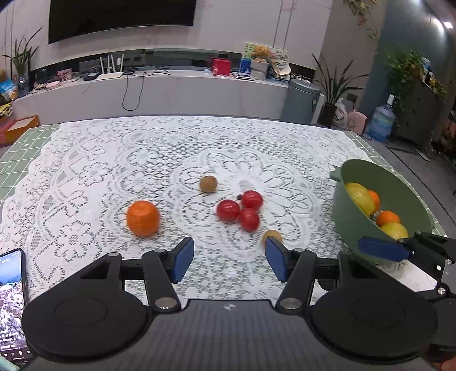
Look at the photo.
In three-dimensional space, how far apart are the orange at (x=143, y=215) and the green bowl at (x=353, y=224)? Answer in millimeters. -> 262 mm
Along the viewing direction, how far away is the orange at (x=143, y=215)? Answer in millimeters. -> 233 mm
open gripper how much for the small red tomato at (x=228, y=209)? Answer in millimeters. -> 31 mm
